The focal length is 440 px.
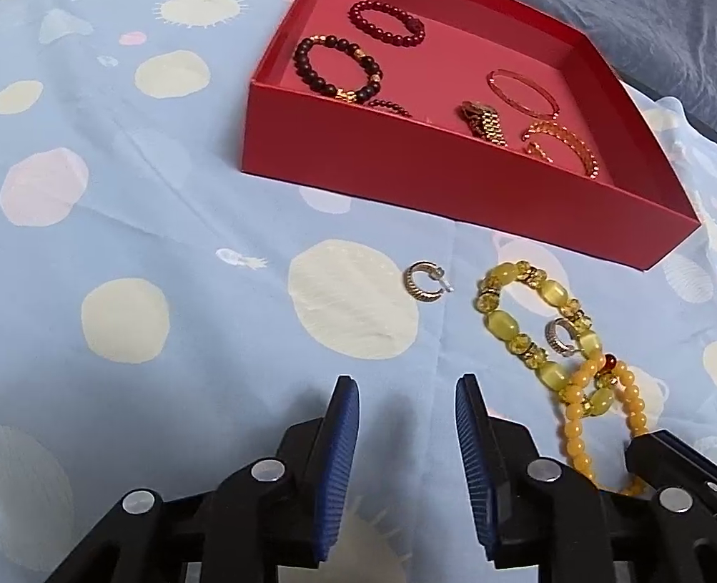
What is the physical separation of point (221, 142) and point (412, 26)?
205 mm

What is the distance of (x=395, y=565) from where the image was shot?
12.2 cm

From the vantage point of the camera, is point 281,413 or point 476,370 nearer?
point 281,413

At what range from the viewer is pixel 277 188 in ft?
0.618

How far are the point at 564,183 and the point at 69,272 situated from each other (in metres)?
0.209

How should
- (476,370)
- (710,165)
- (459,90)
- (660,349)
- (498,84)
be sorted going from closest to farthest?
(476,370)
(660,349)
(459,90)
(498,84)
(710,165)

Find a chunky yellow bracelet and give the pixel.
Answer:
(505, 318)

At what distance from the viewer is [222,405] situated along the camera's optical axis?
0.449ft

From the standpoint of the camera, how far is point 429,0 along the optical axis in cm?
31.1

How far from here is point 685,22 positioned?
86.6cm

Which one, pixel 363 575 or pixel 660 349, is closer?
pixel 363 575

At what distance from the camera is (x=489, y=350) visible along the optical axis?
17.4cm

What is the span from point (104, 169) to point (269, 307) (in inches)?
3.98

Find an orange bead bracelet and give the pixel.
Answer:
(572, 423)

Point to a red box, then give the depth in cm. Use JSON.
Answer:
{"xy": [455, 186], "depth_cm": 18.7}

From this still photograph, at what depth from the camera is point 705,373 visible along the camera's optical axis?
20.0cm

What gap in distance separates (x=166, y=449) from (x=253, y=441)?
0.029 meters

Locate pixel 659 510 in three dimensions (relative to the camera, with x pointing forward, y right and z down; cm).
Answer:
(6.0, 5.4, 4.2)

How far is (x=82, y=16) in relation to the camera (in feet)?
0.737

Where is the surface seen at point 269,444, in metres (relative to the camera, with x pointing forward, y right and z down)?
(0.134, -0.029, 0.049)
